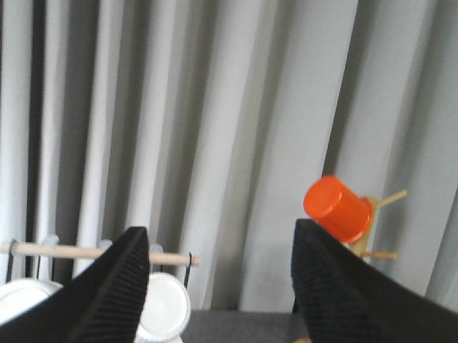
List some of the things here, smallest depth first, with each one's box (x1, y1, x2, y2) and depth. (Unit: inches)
- white cup: [0, 279, 62, 325]; 14.6 in
- white cup: [135, 272, 190, 343]; 16.0 in
- wooden dowel: [0, 242, 200, 267]; 17.3 in
- orange cup: [303, 175, 373, 243]; 18.4 in
- wooden dowel: [376, 189, 407, 209]; 20.4 in
- wooden dowel: [349, 197, 379, 257]; 20.5 in

